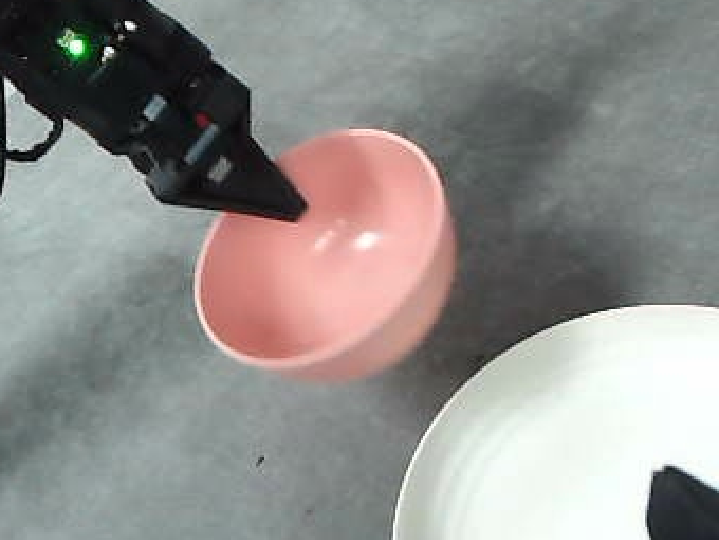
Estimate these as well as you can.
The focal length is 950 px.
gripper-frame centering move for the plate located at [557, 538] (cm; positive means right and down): (10, 17)
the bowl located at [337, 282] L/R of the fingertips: right
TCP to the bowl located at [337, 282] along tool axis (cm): 32
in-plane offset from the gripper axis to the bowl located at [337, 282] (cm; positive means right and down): (2, 10)
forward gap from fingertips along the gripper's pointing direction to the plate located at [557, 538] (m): 0.22
